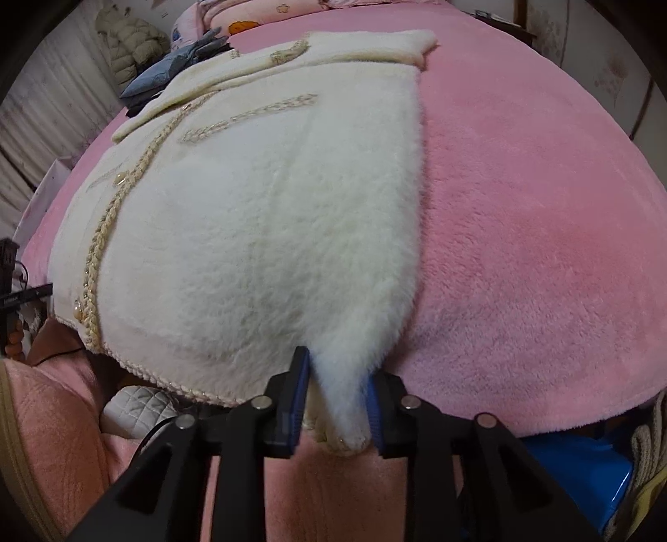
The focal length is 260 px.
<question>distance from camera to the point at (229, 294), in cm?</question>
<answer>Somewhere near 10.9 cm.</answer>
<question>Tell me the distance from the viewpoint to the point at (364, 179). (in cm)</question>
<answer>Approximately 10.4 cm.</answer>
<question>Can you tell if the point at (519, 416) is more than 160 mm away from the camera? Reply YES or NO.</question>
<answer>NO</answer>
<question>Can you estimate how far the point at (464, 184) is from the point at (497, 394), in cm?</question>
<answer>Roughly 9.4 cm in a straight line.</answer>
